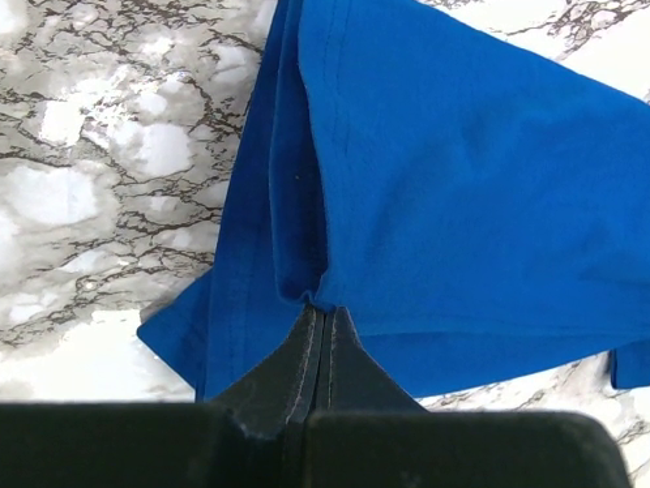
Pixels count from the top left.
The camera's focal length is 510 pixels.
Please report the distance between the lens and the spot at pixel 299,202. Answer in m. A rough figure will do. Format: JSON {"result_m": 0.21}
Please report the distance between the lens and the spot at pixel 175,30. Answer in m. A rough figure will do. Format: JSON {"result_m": 0.20}
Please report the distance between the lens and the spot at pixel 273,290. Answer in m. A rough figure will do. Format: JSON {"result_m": 0.23}
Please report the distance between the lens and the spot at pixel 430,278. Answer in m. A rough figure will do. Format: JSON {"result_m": 0.24}
